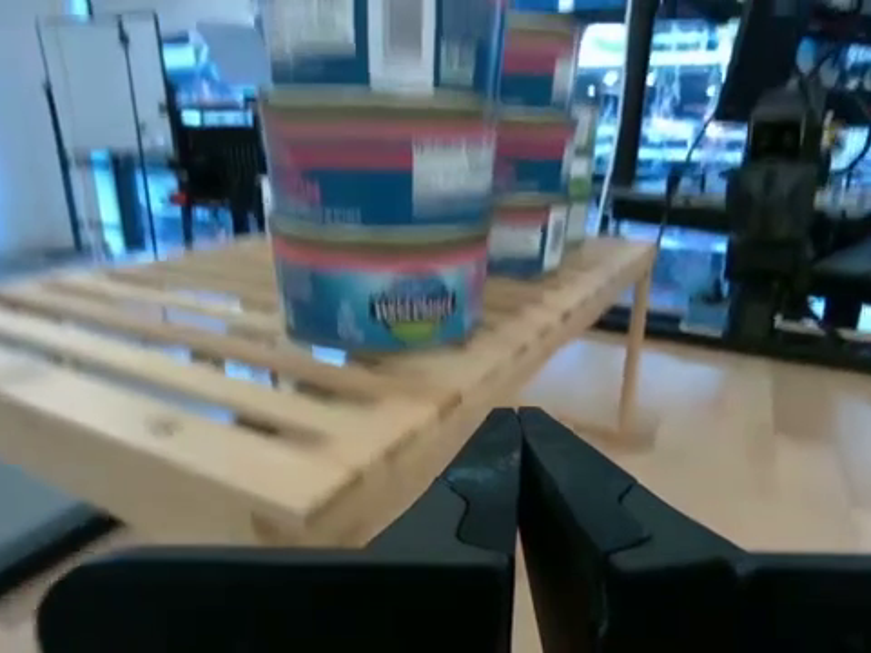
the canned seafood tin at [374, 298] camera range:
19.5 centimetres.
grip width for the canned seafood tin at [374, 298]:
3.5 centimetres.
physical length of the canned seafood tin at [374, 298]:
7.1 centimetres.
